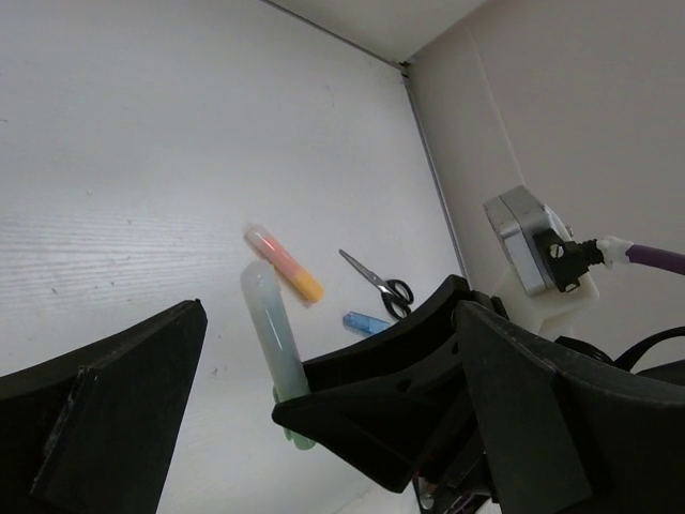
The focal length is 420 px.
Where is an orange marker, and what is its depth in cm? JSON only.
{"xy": [258, 236], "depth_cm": 48.4}
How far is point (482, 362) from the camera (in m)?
0.123
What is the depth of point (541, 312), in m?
0.185
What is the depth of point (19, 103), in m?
0.347
